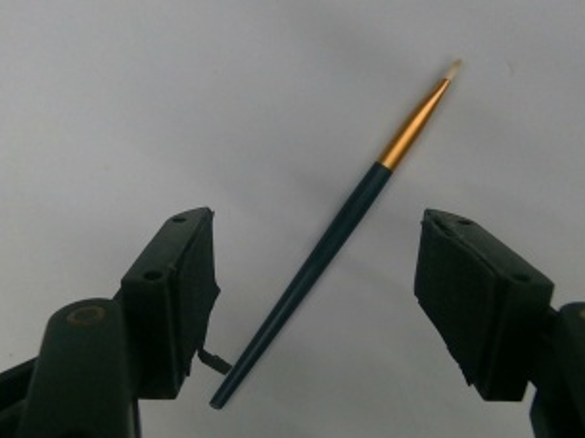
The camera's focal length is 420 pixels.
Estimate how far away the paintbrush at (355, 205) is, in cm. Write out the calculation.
Actual size: about 15.8 cm
Edge pixels: (215, 408), (456, 61)
Size in the image = sqrt((456 - 215)^2 + (408 - 61)^2) = 422 px
Depth = focal length * actual size / size in the image = 420 * 15.8 / 422 = 15.7 cm
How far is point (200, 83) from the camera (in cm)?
15.4
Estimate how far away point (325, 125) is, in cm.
15.3
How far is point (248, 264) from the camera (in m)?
0.158
